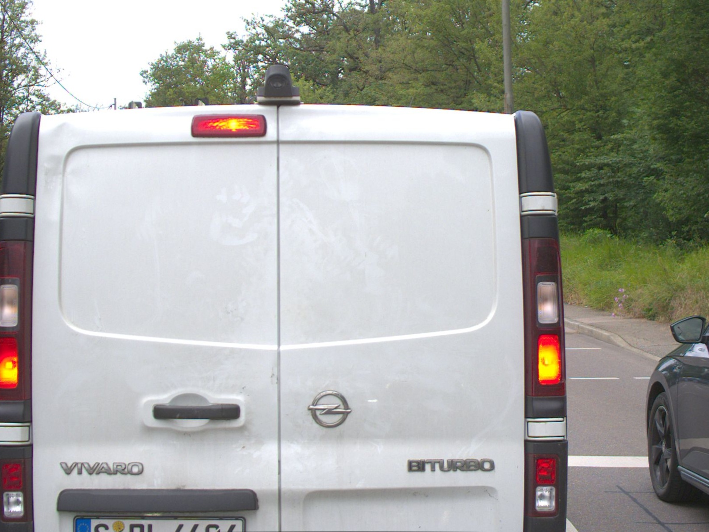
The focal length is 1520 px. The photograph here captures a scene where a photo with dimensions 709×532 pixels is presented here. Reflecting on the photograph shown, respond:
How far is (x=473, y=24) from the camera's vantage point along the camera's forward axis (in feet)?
218

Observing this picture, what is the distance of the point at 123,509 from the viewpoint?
4588mm

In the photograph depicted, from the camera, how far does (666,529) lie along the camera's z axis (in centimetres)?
809

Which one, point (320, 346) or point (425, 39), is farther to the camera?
point (425, 39)

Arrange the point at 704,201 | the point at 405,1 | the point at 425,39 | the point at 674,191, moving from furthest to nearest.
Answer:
the point at 405,1 > the point at 425,39 > the point at 674,191 > the point at 704,201

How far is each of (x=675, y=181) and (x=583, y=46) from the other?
19.9 ft

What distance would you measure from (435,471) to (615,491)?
481cm

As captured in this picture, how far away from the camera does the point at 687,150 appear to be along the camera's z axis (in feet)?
111

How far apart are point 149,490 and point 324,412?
0.58 meters

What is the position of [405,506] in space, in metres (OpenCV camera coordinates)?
(0.15, 0.72, 4.60)

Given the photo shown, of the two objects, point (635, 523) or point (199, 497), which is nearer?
point (199, 497)

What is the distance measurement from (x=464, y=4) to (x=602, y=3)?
2254cm

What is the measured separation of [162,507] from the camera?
456 cm

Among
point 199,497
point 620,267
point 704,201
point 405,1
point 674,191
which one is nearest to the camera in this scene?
point 199,497

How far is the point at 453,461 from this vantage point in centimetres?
462

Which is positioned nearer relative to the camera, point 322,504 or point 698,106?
point 322,504

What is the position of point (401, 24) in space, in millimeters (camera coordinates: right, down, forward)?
(2401, -12224, 77402)

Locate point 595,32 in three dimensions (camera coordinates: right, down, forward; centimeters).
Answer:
(652, -629, 4119)

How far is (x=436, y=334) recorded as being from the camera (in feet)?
15.3

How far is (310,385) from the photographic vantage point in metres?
4.62

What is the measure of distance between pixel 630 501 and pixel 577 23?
115 ft

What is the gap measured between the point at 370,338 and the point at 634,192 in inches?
1424

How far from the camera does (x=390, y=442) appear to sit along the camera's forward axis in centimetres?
464
